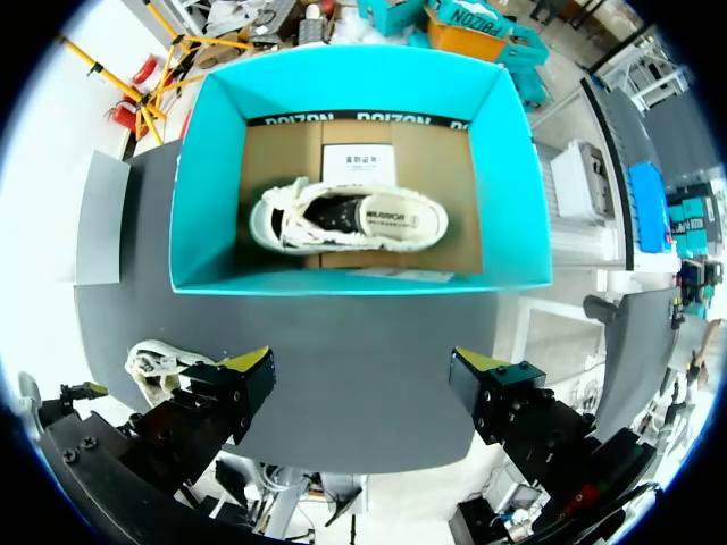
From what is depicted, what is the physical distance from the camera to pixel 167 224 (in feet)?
1.12

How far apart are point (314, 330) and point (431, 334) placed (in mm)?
178

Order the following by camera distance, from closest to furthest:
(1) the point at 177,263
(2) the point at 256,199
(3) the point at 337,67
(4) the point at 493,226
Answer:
1. (1) the point at 177,263
2. (3) the point at 337,67
3. (4) the point at 493,226
4. (2) the point at 256,199

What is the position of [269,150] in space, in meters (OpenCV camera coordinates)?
(-0.156, -0.195, 0.339)

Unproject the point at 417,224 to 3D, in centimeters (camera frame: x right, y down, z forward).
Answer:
(7.0, -6.0, 31.2)

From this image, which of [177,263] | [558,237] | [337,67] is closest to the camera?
[177,263]

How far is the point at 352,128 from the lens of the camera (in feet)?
1.12

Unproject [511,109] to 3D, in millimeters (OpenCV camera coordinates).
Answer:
(186, -201, 211)

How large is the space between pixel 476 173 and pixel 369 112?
0.19 metres

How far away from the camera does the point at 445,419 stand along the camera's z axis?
356mm

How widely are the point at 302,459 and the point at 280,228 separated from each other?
43.1 cm

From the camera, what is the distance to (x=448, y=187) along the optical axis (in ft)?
1.12

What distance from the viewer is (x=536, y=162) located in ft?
0.65

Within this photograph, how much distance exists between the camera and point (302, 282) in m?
0.23

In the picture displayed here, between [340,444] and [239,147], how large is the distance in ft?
1.79

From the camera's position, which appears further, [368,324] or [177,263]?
[368,324]

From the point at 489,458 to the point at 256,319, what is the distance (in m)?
0.62

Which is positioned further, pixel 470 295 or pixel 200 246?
pixel 470 295

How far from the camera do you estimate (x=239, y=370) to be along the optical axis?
0.07 metres

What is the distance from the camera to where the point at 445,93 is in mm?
263

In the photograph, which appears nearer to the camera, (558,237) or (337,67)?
(337,67)

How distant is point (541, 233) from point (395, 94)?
0.871 feet

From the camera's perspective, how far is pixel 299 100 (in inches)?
11.14
